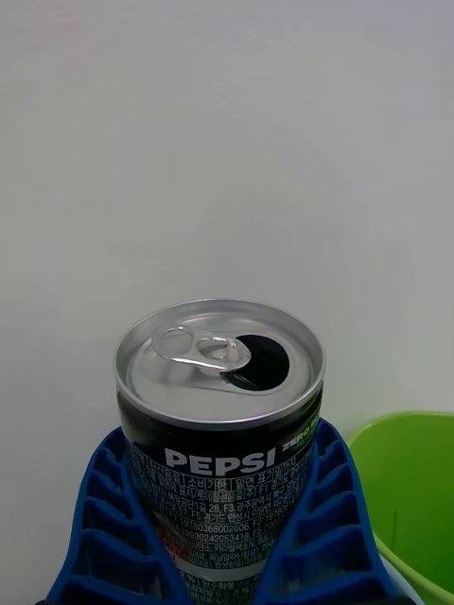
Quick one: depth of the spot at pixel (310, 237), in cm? 25.5 cm.
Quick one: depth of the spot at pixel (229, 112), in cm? 22.7 cm.
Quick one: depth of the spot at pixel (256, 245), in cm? 24.6 cm.
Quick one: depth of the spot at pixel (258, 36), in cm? 22.4 cm.
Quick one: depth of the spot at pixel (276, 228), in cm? 24.7 cm.
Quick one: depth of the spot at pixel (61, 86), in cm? 20.5 cm.
